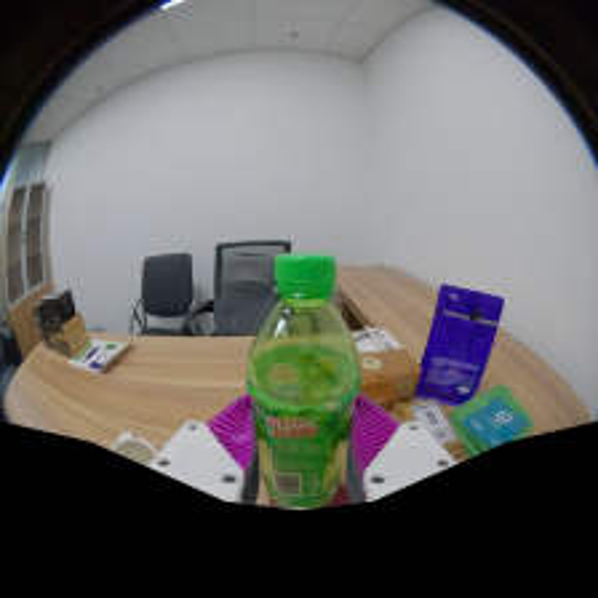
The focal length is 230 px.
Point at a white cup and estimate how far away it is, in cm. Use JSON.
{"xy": [132, 447], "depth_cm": 14.9}
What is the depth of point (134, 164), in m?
1.162
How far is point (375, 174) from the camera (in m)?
1.379
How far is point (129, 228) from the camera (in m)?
1.311
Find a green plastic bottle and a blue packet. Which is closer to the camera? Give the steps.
Green plastic bottle: at (303, 377), depth ≈ 8.8 cm
Blue packet: at (463, 329), depth ≈ 28.9 cm
Compare the depths: 8.8 < 28.9
Closer to the camera: green plastic bottle
